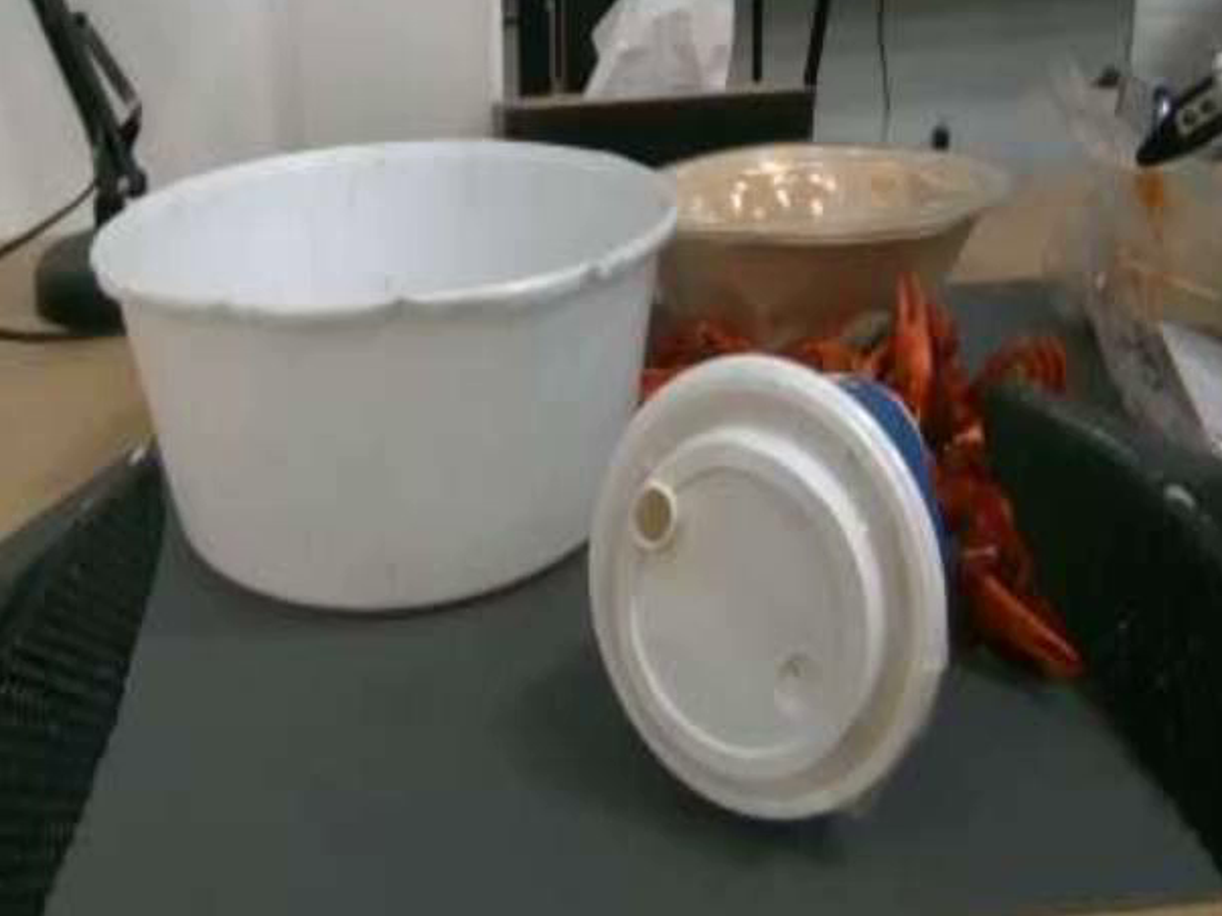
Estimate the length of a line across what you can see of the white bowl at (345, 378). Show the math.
True size ≈ 17.3 cm
Edge pixels: (144, 388), (638, 365)
Apparent size = sqrt((638 - 144)^2 + (388 - 365)^2) = 495 px
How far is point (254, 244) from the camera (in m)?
0.468
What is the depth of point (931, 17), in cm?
273.1
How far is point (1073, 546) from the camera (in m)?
0.103
